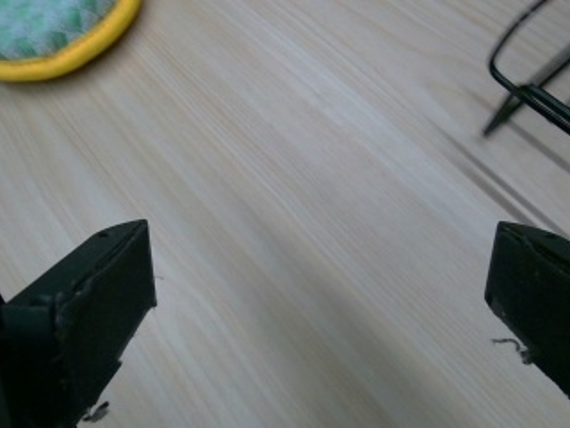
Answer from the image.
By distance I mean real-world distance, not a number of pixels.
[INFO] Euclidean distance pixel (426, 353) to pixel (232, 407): 8.8 cm.
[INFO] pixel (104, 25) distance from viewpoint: 22.7 cm.
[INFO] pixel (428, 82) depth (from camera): 21.3 cm.
